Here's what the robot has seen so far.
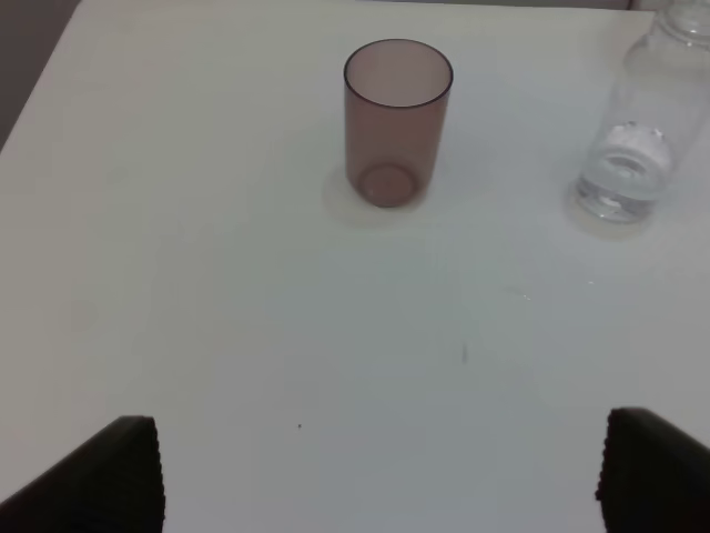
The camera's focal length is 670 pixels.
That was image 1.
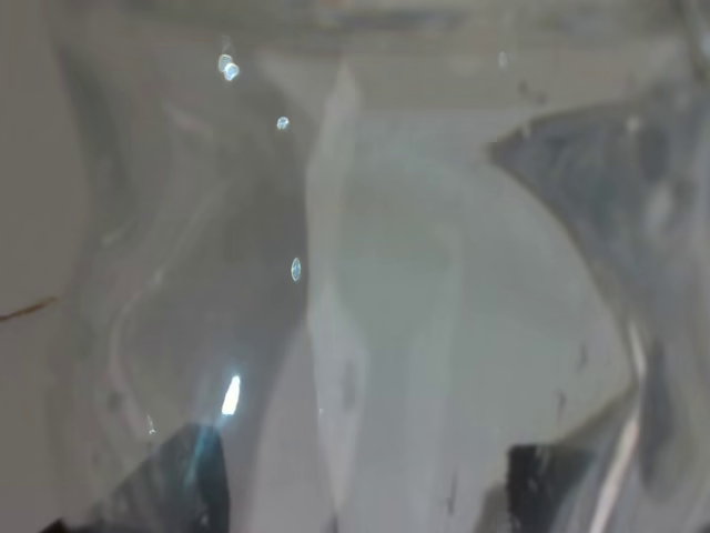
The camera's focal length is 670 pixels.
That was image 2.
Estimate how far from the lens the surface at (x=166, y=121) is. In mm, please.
Approximately 263 millimetres
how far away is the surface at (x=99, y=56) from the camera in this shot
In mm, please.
Approximately 261 millimetres
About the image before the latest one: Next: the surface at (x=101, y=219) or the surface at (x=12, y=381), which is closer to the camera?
The surface at (x=12, y=381)
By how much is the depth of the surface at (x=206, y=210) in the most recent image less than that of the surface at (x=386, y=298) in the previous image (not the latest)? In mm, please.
162 millimetres
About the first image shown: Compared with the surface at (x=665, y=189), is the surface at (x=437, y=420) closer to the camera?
Yes
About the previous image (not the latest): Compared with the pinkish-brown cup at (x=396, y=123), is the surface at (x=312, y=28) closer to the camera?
No
